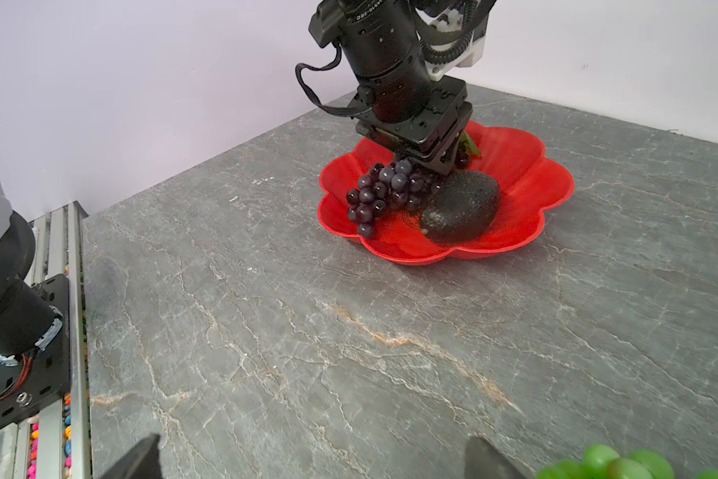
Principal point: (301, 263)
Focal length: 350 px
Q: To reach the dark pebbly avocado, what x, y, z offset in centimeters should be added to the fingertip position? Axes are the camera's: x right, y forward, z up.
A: (14.0, 23.8, 8.6)
